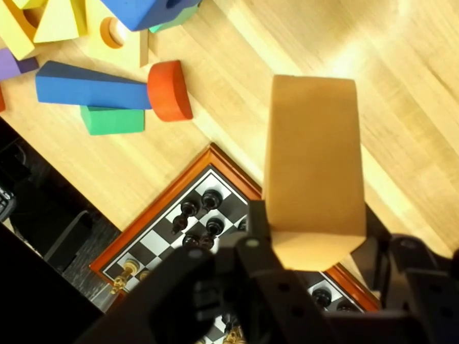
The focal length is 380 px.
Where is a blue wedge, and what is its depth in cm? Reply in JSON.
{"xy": [91, 89], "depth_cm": 49.3}
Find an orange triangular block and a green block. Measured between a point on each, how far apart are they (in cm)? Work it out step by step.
Orange triangular block: pixel (314, 154), depth ≈ 15.7 cm
Green block: pixel (114, 121), depth ≈ 51.6 cm
Difference in the image plane ≈ 21.7 cm
Depth difference = 51.6 - 15.7 = 35.9 cm
Total distance = √(difference in the image plane² + depth difference²) = √(21.7² + 35.9²) = 41.9 cm
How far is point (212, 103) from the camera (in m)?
0.505
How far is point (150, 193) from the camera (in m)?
0.610
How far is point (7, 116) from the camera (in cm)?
59.9
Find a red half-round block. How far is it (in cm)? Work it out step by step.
Position in the image: (168, 91)
Edge pixels: (160, 62), (174, 121)
Apparent size = √((174 - 160)² + (121 - 62)²) = 61 px
Real size ≈ 7.6 cm
Depth = focal length · real size / apparent size = 380 · 7.6 / 61 = 47.3 cm
